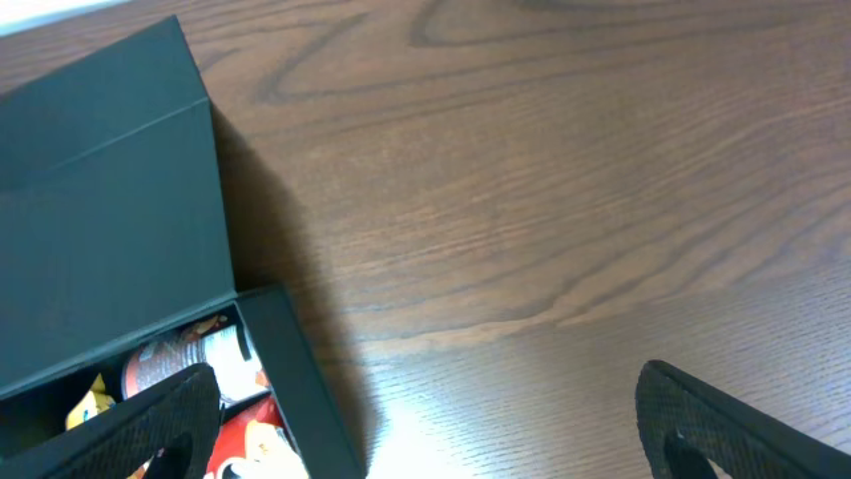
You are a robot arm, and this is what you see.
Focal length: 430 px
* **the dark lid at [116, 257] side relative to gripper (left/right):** left
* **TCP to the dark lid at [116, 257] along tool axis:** 21 centimetres
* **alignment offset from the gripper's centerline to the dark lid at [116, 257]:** left: 23 centimetres, down: 7 centimetres
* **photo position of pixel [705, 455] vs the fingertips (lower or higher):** lower
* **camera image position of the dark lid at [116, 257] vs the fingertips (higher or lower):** higher
